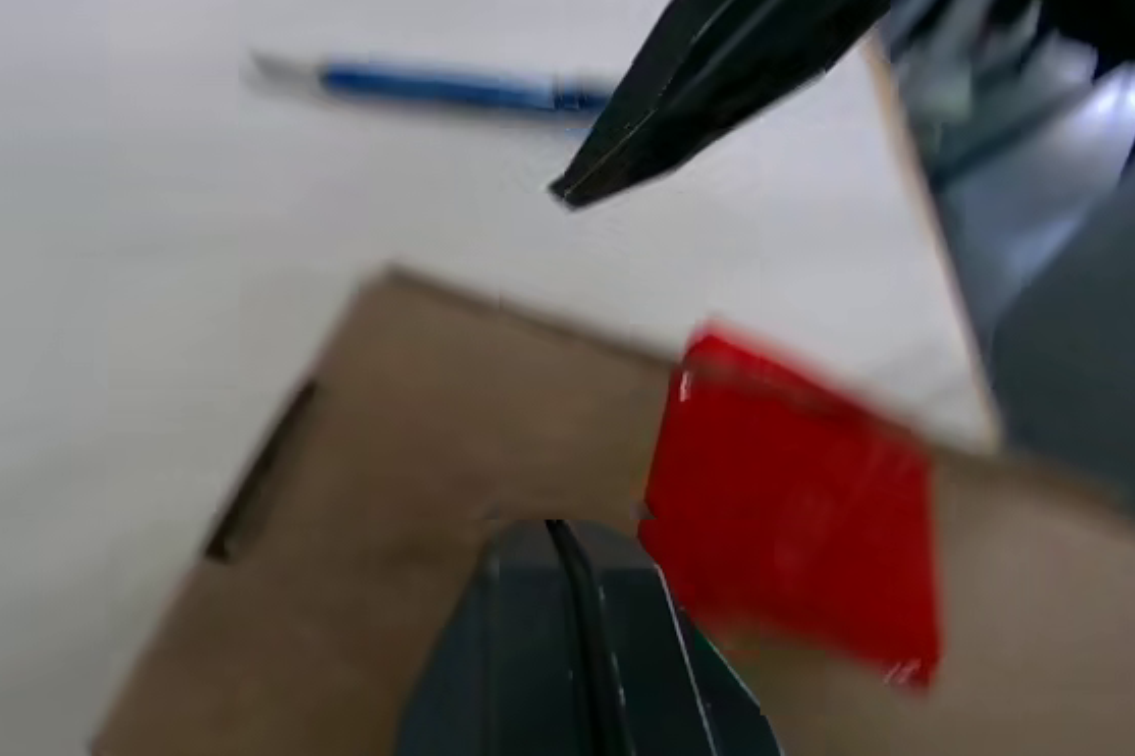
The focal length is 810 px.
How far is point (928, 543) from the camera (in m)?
0.107
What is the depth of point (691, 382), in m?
0.117
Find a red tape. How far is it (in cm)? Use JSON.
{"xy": [789, 508], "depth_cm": 10.6}
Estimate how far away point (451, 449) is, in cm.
11.3
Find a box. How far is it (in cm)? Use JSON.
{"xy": [439, 457], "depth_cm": 11.2}
